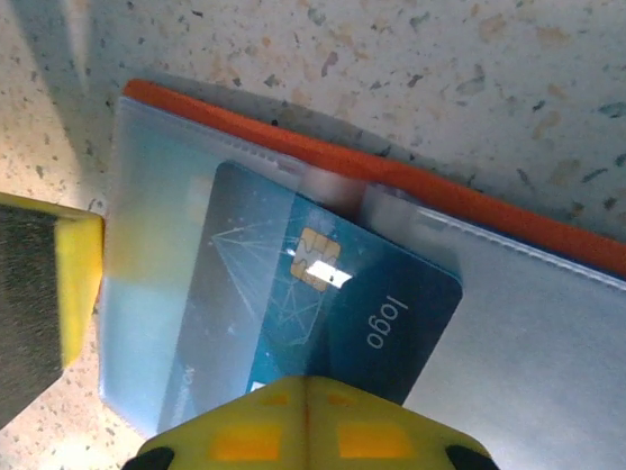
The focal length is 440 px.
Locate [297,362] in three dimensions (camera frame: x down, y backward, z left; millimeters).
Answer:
(27, -93, 3)

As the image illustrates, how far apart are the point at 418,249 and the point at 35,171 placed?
12.6cm

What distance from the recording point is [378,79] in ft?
0.27

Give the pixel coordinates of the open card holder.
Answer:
(536, 344)

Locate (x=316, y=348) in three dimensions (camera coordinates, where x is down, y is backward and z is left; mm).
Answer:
(23, -90, -1)

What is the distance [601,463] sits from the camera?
0.07m

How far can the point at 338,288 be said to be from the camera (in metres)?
0.09

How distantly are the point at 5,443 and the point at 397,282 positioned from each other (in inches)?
8.47

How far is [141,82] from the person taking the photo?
0.11 meters

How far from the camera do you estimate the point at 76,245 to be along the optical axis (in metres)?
0.09

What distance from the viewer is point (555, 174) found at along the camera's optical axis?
7.3 cm

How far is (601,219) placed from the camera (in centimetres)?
7.2

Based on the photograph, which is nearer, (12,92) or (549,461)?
(549,461)

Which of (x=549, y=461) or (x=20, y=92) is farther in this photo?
(x=20, y=92)

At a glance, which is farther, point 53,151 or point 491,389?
point 53,151

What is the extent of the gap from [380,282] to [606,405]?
0.04 m

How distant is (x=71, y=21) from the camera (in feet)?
0.38

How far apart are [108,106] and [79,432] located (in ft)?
0.41
